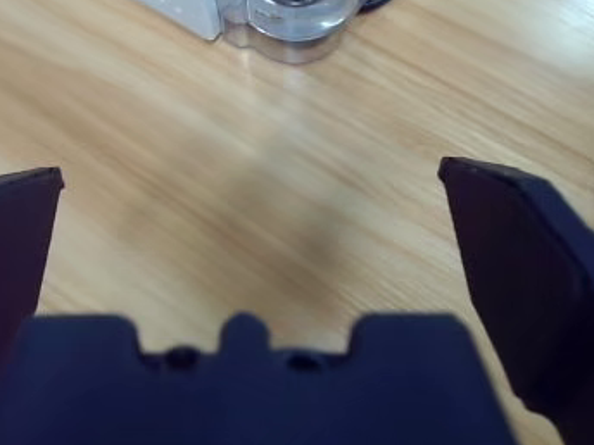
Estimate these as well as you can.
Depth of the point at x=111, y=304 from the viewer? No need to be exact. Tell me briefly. 27 centimetres, roughly.
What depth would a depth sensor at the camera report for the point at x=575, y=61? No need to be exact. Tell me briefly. Maybe 31 centimetres.
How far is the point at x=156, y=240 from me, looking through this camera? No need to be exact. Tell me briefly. Roughly 28 centimetres from the viewpoint.
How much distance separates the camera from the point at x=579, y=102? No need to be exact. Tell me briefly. Its depth is about 31 centimetres.
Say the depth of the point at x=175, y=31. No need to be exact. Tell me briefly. The camera is 31 centimetres from the point at x=175, y=31.
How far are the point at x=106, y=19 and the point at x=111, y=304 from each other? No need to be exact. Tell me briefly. It comes to 18 centimetres.
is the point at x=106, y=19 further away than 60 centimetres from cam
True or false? False.
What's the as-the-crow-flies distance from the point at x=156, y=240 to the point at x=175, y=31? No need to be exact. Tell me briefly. About 13 centimetres, straight-line.
